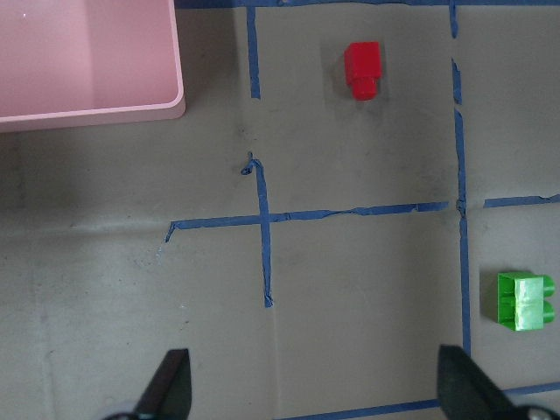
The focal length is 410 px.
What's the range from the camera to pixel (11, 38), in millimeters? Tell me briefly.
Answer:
It's about 418 mm away.
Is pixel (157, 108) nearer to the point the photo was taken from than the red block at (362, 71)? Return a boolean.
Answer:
true
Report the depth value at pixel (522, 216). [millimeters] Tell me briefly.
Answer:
Depth: 499 mm.
